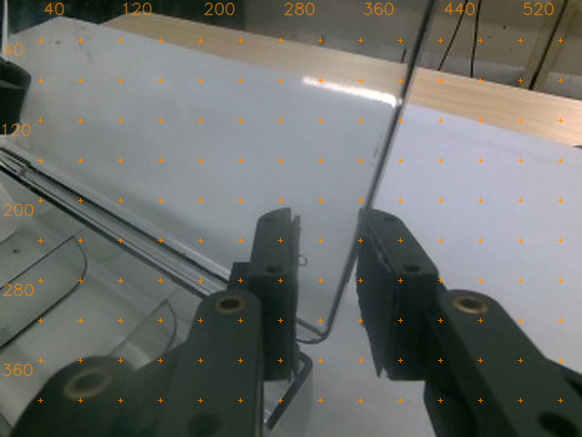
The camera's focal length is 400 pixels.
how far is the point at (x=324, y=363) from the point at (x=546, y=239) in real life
Approx. 12.2 centimeters.
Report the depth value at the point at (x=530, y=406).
Approx. 4.6 centimeters.
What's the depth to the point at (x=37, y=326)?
Approx. 16.4 centimeters.
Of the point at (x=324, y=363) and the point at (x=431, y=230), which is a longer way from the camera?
The point at (x=431, y=230).
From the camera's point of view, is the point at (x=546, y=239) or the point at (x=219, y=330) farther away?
The point at (x=546, y=239).
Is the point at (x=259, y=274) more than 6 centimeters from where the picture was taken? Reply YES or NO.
YES.
